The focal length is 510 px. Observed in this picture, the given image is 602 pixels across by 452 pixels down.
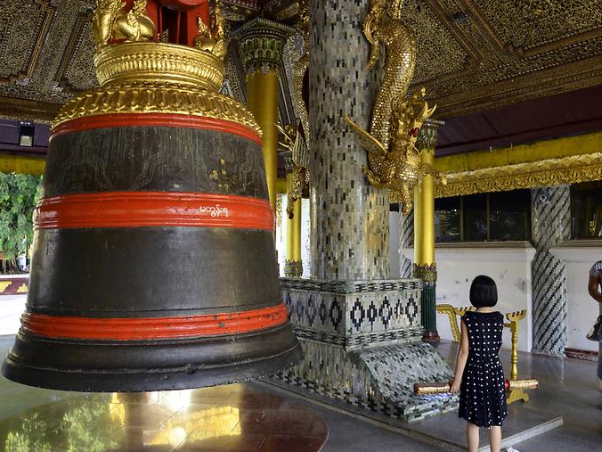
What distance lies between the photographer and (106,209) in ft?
3.05

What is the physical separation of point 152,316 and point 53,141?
0.46 metres

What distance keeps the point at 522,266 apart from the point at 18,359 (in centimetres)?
910

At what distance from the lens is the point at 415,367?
4.03 m

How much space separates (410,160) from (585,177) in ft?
16.7

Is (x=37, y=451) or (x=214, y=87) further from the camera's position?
(x=37, y=451)

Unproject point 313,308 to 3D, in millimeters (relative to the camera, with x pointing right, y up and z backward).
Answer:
(108, -683, -4212)

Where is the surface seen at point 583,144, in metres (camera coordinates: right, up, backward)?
(4.29, 1.23, -7.72)

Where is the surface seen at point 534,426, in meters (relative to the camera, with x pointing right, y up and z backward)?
(1.62, -1.39, -3.50)

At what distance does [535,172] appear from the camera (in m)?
8.32

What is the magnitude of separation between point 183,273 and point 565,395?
5.12 meters

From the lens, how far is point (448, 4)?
6.45 metres

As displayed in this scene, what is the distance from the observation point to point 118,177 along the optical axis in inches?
36.7

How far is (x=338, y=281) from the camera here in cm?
399

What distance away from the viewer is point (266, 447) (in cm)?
264

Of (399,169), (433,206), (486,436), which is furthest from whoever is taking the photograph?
(433,206)

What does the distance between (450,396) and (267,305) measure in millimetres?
3198

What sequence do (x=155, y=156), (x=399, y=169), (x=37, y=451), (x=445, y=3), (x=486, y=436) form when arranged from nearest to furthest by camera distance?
(x=155, y=156), (x=37, y=451), (x=486, y=436), (x=399, y=169), (x=445, y=3)

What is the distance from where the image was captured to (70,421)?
3.13m

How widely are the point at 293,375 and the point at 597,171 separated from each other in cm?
590

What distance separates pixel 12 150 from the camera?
10.1 metres

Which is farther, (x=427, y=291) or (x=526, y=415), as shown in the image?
(x=427, y=291)

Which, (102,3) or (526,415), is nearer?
(102,3)
